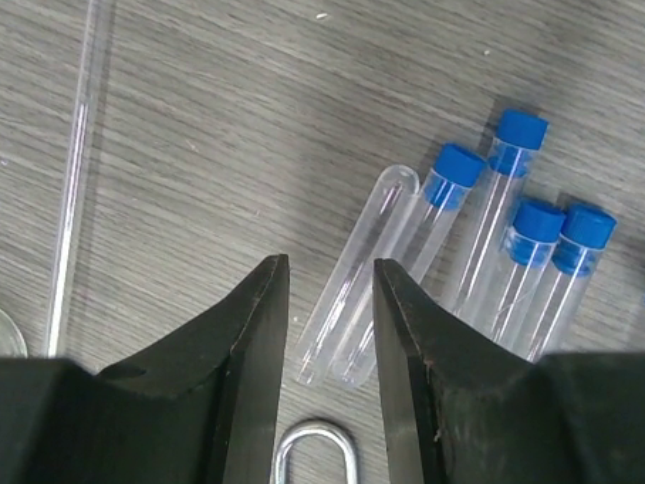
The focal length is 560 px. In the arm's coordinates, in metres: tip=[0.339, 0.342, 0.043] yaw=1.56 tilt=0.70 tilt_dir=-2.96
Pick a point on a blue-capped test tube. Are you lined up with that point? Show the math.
Blue-capped test tube: at (536, 332)
Going straight down, the gripper lands at: (344, 243)
Gap right in the image ≈ 0.060 m
Gap up in the image ≈ -0.025 m
Image right, in the arm's axes = (cos(yaw), sin(yaw)) = (cos(1.56), sin(1.56)) = (0.011, 1.000)
Image up, in the arm's axes = (-sin(yaw), cos(yaw)) = (-1.000, 0.011)
Move = gap right · image right + gap up · image up = 0.060 · (0.011, 1.000) + (-0.025) · (-1.000, 0.011) = (0.026, 0.060) m
Goal = tip + move = (0.339, 0.342) + (0.026, 0.060) = (0.365, 0.402) m
Distance to move = √(0.026² + 0.060²) = 0.065 m
Lined up (within 0.02 m)? 0.065 ≥ 0.02, so no
